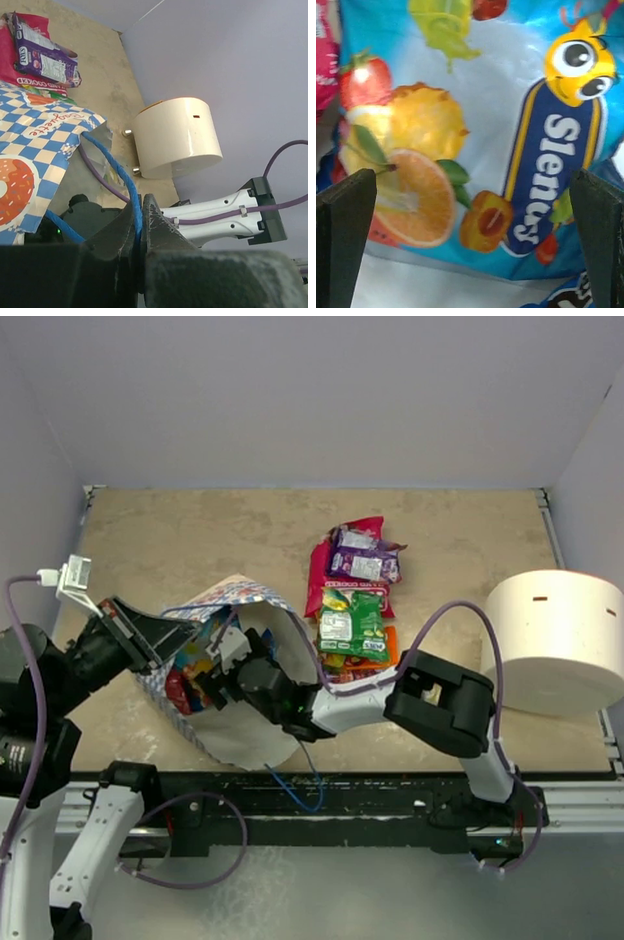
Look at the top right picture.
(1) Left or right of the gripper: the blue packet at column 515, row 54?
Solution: right
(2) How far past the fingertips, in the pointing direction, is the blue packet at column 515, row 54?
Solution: approximately 4.3 centimetres
